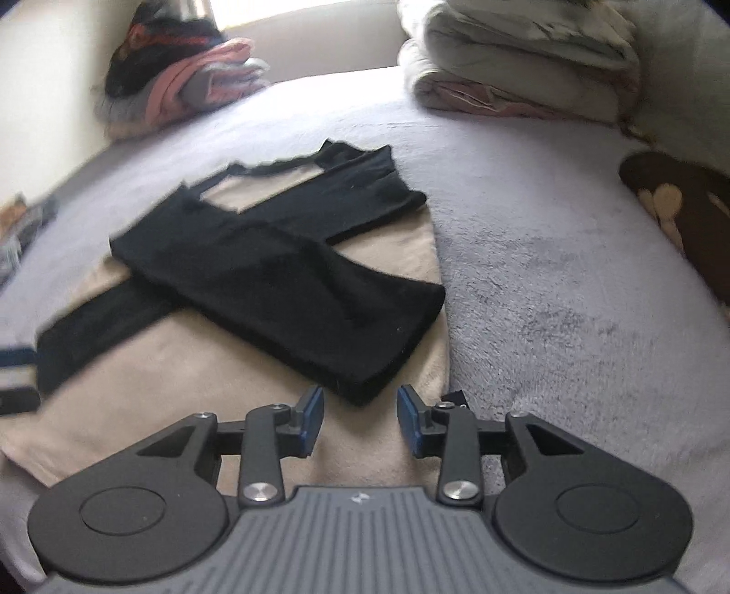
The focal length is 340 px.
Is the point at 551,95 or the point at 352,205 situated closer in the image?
the point at 352,205

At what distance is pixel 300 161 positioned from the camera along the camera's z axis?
1.318 feet

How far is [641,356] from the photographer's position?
0.155 m

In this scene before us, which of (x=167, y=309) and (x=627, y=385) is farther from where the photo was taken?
(x=167, y=309)

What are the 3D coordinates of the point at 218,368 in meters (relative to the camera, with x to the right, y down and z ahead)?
(-0.089, 0.037, 0.194)

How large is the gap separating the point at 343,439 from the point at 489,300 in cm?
12.6

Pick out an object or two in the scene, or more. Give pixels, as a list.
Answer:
- brown patterned cushion [684, 206]

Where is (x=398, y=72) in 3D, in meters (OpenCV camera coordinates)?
(0.136, -0.881, 1.035)

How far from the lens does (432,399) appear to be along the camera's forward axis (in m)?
0.157

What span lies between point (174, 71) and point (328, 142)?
0.979 metres

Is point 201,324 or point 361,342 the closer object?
point 361,342

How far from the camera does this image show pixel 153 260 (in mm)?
288

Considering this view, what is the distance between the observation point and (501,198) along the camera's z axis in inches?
11.62

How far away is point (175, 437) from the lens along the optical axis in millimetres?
72

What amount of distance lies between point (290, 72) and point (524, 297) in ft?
8.330

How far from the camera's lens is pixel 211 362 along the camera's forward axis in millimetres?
199

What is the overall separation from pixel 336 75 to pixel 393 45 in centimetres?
104.2

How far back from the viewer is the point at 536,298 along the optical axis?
0.203 meters
